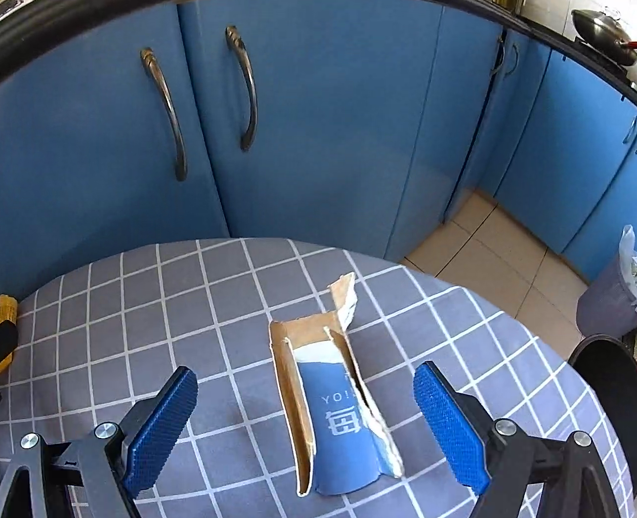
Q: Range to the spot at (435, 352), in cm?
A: Somewhere near 14.0 cm.
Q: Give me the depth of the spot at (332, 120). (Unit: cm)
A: About 31.6 cm from the camera.
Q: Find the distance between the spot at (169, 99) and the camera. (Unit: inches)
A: 6.4 in, roughly.
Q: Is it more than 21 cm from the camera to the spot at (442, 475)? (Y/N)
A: N
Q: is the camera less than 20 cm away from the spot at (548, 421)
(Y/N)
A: Y
